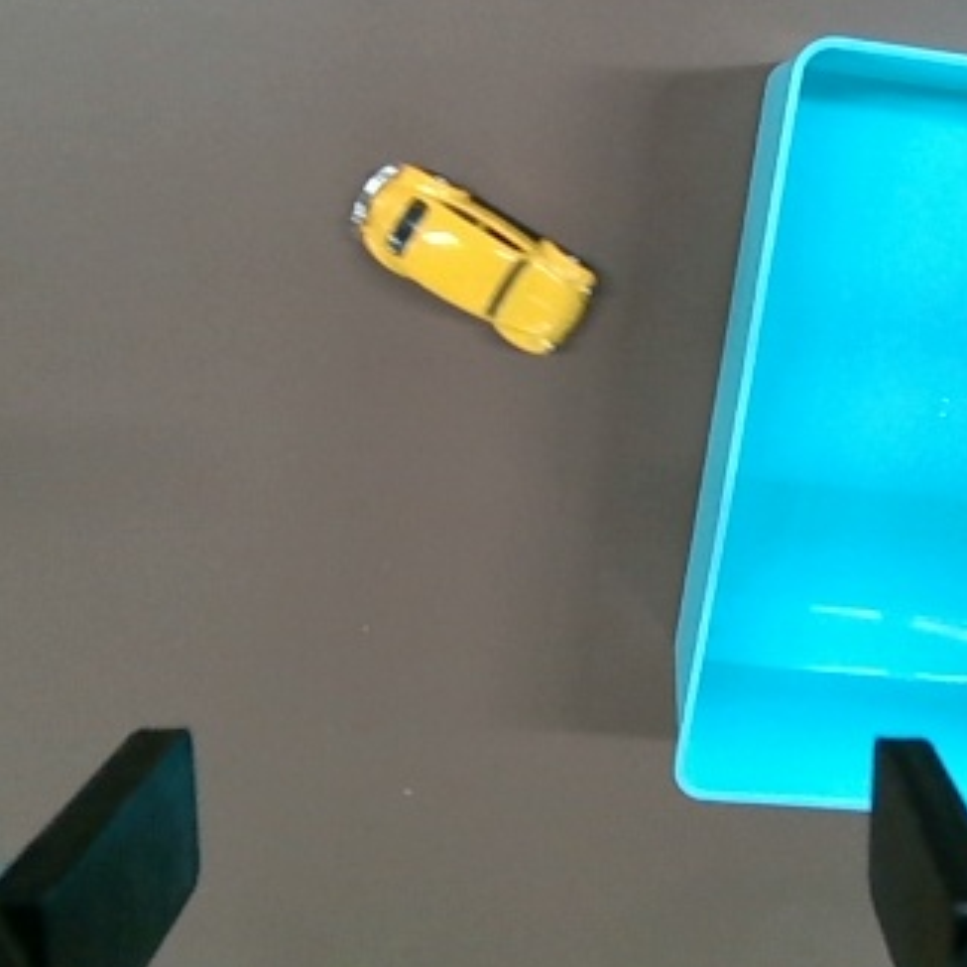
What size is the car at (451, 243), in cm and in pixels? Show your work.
Physical size ≈ 11.4 cm
Edge pixels: (361, 188), (579, 322)
Size in pixels = √((579 - 361)² + (322 - 188)²) = 256 px
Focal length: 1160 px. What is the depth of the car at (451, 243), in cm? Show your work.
Distance = focal length · physical size / size in pixels = 1160 · 11.4 / 256 = 51.7 cm
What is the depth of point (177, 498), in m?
0.548
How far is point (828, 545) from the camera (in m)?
0.570
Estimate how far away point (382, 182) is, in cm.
51.2
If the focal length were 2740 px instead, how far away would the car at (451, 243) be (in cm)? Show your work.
Distance = focal length · physical size / size in pixels = 2740 · 11.4 / 256 = 122.0 cm
